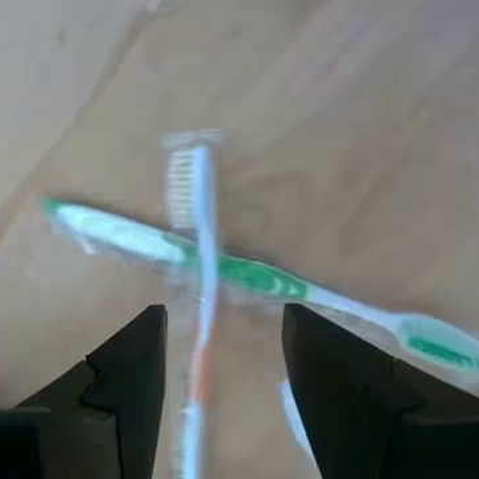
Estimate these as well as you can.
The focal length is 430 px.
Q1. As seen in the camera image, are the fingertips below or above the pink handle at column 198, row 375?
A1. above

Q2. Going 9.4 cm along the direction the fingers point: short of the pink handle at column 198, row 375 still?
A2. no

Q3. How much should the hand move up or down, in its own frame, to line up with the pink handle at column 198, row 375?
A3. down: 7.1 cm

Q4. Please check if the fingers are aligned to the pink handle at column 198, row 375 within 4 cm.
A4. no

